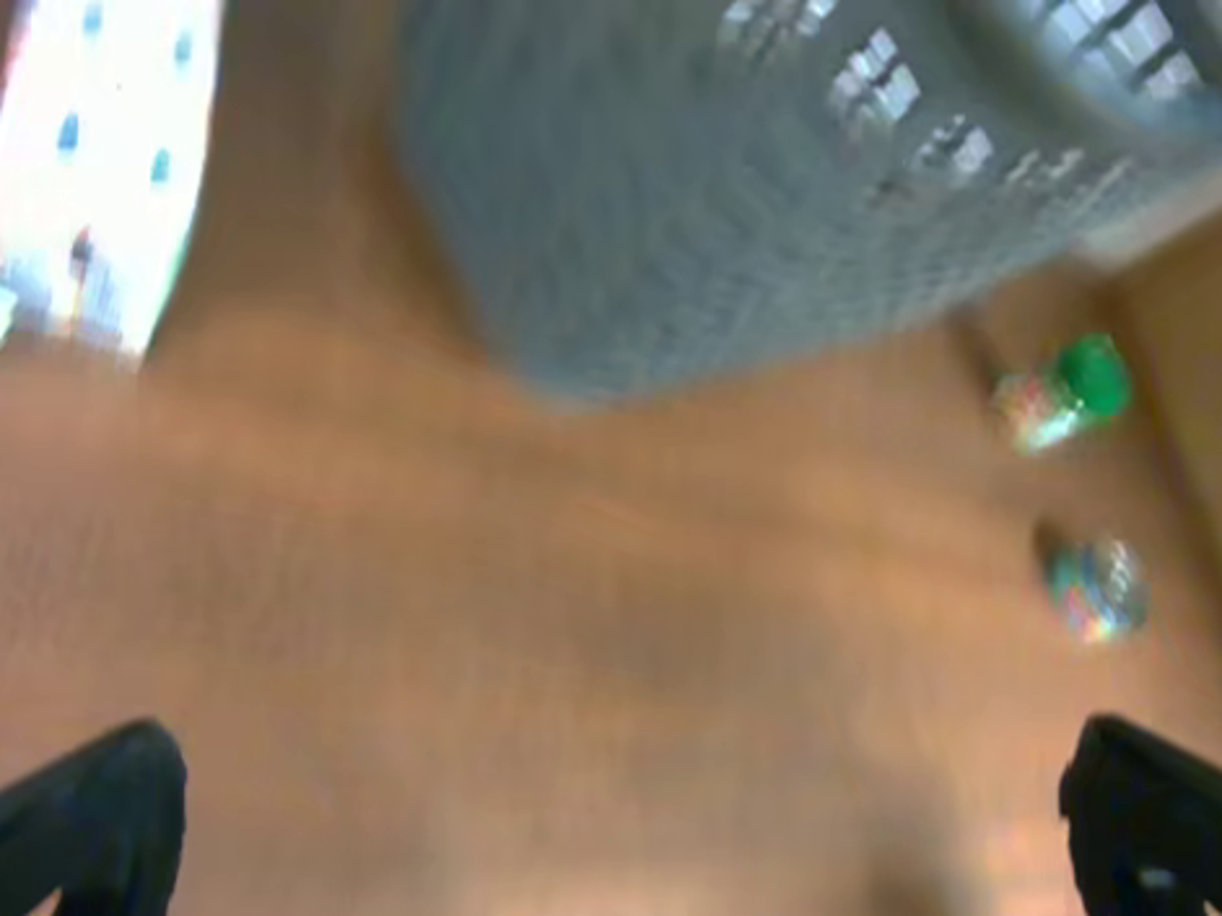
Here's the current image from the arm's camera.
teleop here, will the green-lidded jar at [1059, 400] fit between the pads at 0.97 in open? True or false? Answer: False.
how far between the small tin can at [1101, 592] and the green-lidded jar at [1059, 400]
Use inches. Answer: Approx. 6.0 in.
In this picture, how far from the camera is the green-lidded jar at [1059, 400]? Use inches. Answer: Approx. 26.5 in.
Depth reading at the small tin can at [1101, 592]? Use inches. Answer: Approx. 25.2 in.
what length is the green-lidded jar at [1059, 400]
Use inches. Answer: Approx. 4.1 in.
